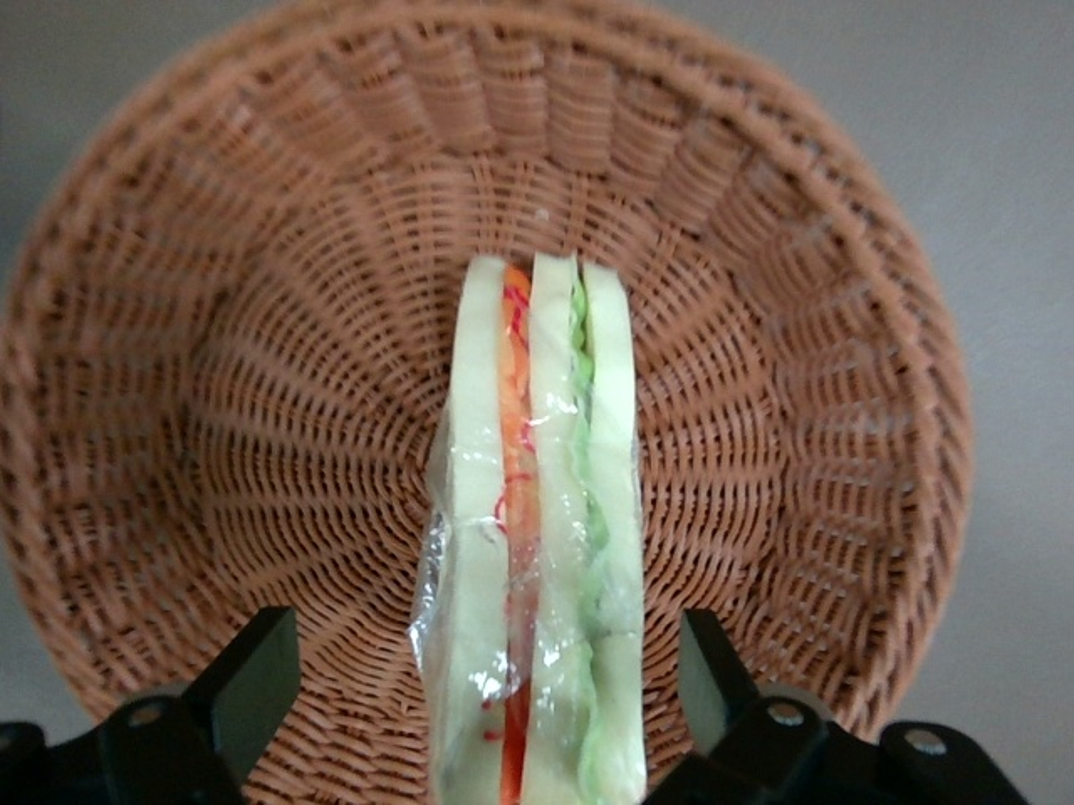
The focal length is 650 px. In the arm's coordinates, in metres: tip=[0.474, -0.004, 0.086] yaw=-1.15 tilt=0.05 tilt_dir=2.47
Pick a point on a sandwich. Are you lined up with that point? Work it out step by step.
Sandwich: pixel (536, 554)
Where the gripper would land: (493, 619)
Error right in the image ≈ 0.011 m
Error up in the image ≈ 0.022 m
Image right, in the arm's axes = (cos(yaw), sin(yaw)) = (cos(-1.15), sin(-1.15)) = (0.408, -0.913)
Image up, in the arm's axes = (-sin(yaw), cos(yaw)) = (0.913, 0.408)
Move = error right * image right + error up * image up = 0.011 * (0.408, -0.913) + 0.022 * (0.913, 0.408) = (0.025, -0.001) m
New position = tip + move = (0.474, -0.004) + (0.025, -0.001) = (0.499, -0.005) m
Length of the move = sqrt(0.025^2 + (-0.001)^2) = 0.025 m
Lined up (within 0.02 m)? 0.025 >= 0.02, so no
